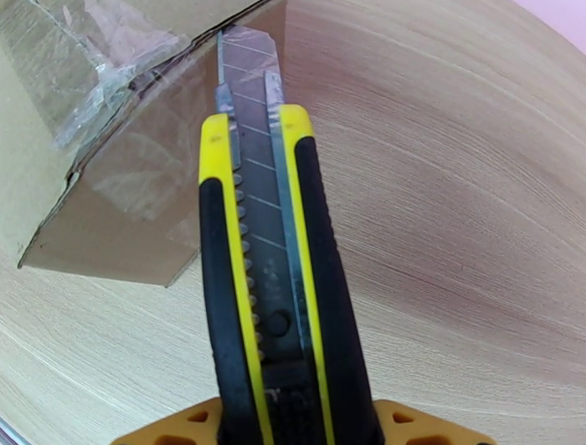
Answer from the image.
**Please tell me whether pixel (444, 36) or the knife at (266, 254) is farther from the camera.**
Pixel (444, 36).

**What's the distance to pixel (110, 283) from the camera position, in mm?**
About 241 mm.

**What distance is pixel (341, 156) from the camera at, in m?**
About 0.268 m.

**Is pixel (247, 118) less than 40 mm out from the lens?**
No.

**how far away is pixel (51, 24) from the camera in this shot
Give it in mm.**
About 96 mm.

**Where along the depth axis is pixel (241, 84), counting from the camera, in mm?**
About 93 mm.

